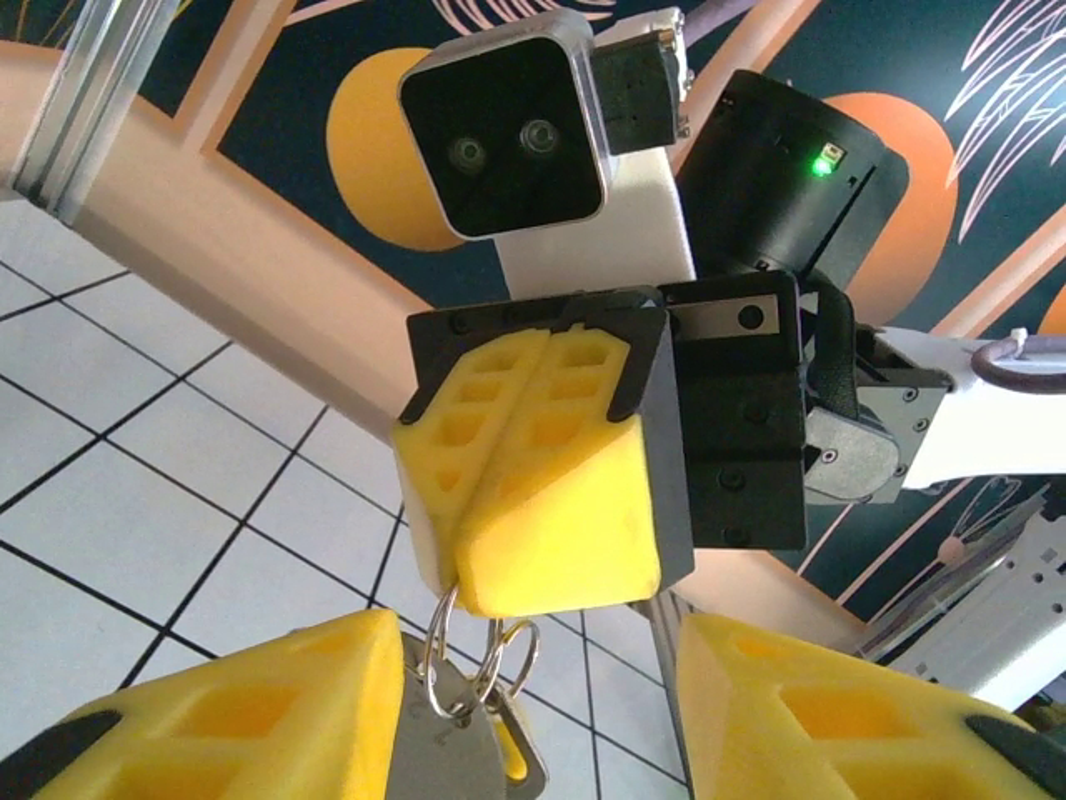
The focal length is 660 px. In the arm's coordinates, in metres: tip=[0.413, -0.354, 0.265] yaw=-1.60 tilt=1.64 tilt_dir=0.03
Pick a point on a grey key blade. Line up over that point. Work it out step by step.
Grey key blade: pixel (445, 759)
Where the gripper would land: (427, 761)
Offset right in the picture ≈ 0.004 m
Offset up in the picture ≈ 0.003 m
Picture right, in the arm's axes = (cos(yaw), sin(yaw)) = (cos(-1.60), sin(-1.60)) = (-0.029, -1.000)
Picture up, in the arm's axes = (-sin(yaw), cos(yaw)) = (1.000, -0.029)
Move = offset right * picture right + offset up * picture up = 0.004 * (-0.029, -1.000) + 0.003 * (1.000, -0.029) = (0.003, -0.004) m
New position = tip + move = (0.413, -0.354) + (0.003, -0.004) = (0.416, -0.358) m
Distance to move = sqrt(0.003^2 + (-0.004)^2) = 0.005 m
Already lined up (within 0.02 m)? 0.005 < 0.02, so yes
